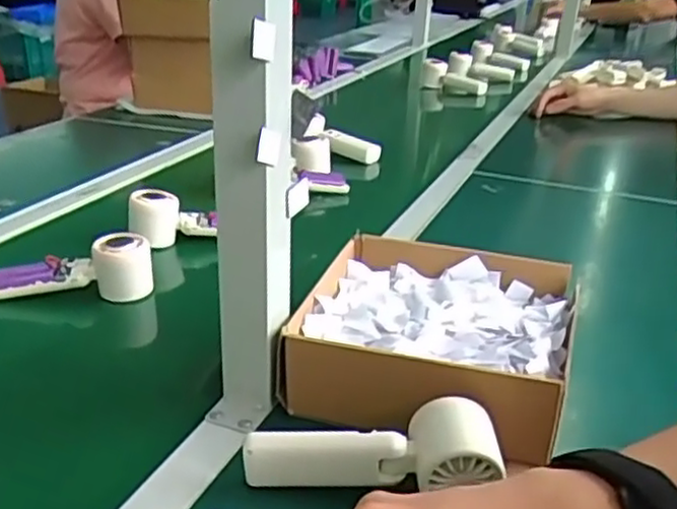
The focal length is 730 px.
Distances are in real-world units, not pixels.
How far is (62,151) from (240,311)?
926 millimetres

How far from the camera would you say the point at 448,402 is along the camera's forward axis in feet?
1.58

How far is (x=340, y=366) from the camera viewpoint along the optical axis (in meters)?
0.52

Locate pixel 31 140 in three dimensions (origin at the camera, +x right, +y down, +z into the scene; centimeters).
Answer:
(-54.4, -20.1, 127.8)

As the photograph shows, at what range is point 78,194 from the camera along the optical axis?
100.7 cm

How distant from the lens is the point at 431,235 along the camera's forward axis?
106.0cm

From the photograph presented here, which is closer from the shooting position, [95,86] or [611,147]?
[611,147]

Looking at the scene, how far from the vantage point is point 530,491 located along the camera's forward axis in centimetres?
32.1

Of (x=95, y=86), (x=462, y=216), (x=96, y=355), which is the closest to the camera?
(x=96, y=355)

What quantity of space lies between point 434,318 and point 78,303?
36.6 centimetres

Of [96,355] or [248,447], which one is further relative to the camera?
[96,355]

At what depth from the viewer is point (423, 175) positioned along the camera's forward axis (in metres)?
2.43

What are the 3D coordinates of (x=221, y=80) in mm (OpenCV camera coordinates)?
(-73, -108, 461)

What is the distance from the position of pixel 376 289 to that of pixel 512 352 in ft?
0.47

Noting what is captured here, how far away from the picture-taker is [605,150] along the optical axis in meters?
1.51

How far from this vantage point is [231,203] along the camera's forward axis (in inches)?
19.31

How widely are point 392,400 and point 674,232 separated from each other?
0.70 meters

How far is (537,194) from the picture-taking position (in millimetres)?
1132

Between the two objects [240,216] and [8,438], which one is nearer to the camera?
[240,216]

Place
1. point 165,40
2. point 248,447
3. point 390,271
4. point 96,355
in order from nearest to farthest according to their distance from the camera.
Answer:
point 248,447 → point 390,271 → point 96,355 → point 165,40

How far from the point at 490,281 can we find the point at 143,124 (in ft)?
2.99

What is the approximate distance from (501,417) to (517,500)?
0.18 meters

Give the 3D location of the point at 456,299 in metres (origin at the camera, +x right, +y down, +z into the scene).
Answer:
(0.097, 0.037, 0.605)
